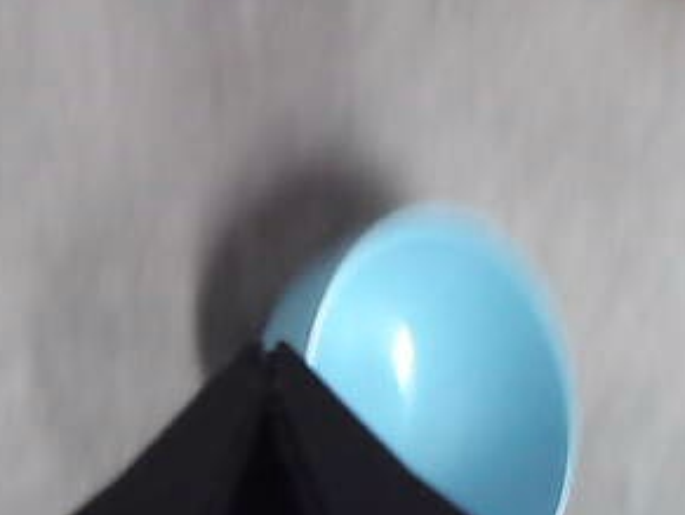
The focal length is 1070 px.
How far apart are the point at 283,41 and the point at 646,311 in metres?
0.232

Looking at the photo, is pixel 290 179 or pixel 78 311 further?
pixel 290 179

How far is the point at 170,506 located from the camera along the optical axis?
9.2cm

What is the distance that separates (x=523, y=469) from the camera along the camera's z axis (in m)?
0.368

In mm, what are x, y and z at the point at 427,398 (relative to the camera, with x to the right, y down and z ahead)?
(29, 49, 384)

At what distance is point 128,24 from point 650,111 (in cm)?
29.9

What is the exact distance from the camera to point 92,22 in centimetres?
32.2

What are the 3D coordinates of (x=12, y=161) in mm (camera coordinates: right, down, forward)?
(-94, -27, 299)

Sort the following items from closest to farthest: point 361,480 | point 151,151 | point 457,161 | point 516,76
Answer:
point 361,480 < point 151,151 < point 457,161 < point 516,76

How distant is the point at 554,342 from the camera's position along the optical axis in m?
0.370

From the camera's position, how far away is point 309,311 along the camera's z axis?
1.005 ft

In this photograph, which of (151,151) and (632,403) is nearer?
(151,151)

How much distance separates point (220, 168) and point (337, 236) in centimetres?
5.5

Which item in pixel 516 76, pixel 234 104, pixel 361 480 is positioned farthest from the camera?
pixel 516 76

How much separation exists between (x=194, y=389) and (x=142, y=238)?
1.95 inches

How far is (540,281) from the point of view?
1.504ft

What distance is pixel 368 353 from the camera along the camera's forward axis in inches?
14.91

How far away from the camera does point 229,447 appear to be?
103mm

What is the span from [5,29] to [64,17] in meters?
0.020

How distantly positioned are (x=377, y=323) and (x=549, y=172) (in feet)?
0.443

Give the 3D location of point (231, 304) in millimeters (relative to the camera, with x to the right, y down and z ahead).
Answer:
(-36, 15, 347)

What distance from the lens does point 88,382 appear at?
30.9cm

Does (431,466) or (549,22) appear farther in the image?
(549,22)
